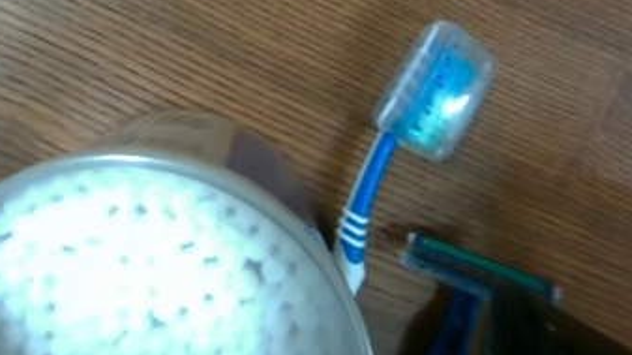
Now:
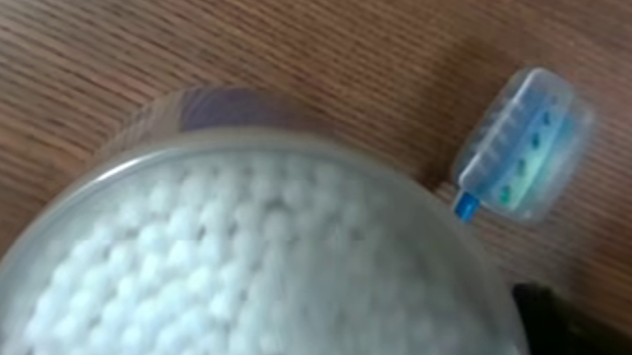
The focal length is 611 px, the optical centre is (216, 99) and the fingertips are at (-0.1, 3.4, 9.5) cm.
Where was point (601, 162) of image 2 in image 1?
[503, 107]
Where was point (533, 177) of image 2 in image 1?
[442, 118]
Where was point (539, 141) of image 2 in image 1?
[443, 84]
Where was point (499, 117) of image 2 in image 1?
[411, 65]
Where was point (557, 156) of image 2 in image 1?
[463, 100]
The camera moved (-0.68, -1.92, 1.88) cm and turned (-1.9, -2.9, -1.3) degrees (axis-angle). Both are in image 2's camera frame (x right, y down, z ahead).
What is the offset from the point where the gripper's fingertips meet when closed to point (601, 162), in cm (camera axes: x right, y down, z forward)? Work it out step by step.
Match in image 1: (503, 107)
Lens distortion: small
Corrected for the turn = (503, 107) rotated by (1.9, 2.9, 1.3) degrees = (542, 94)
Disparity in y = 94 − 162 = -68 px
Pixels from centre = 94 − 99 = -5 px
Depth = (focal length × move down − pixels from centre × move ahead) / disparity = (611 × (-1.92) − (-5) × 1.88) / (-68) = (-1173.12 − (-9.4)) / (-68) = -1163.72 / (-68) = 17.1 cm
Right of the camera = (x − centre x) × depth / focal length = (601 − 216) × 17.1 / 611 = 10.8 cm
Down from the camera = (y − centre y) × depth / focal length = (162 − 99) × 17.1 / 611 = 1.8 cm
Offset = (right, down, depth) − fingertips = (10.8, 1.8, 17.1) − (-0.1, 3.4, 9.5) = (10.9, -1.6, 7.6) cm
Would the fingertips close on that exact spot? no
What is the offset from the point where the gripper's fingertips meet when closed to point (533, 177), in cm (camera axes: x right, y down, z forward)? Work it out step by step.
Match in image 1: (442, 118)
Lens distortion: small
Corrected for the turn = (442, 118) rotated by (1.9, 2.9, 1.3) degrees = (477, 103)
Disparity in y = 103 − 177 = -74 px
Pixels from centre = 103 − 99 = 4 px
Depth = (focal length × move down − pixels from centre × move ahead) / disparity = (611 × (-1.92) − 4 × 1.88) / (-74) = (-1173.12 − 7.52) / (-74) = -1180.64 / (-74) = 16.0 cm
Right of the camera = (x − centre x) × depth / focal length = (533 − 216) × 16.0 / 611 = 8.3 cm
Down from the camera = (y − centre y) × depth / focal length = (177 − 99) × 16.0 / 611 = 2.0 cm
Offset = (right, down, depth) − fingertips = (8.3, 2.0, 16.0) − (-0.1, 3.4, 9.5) = (8.4, -1.4, 6.5) cm
Would the fingertips close on that exact spot? no
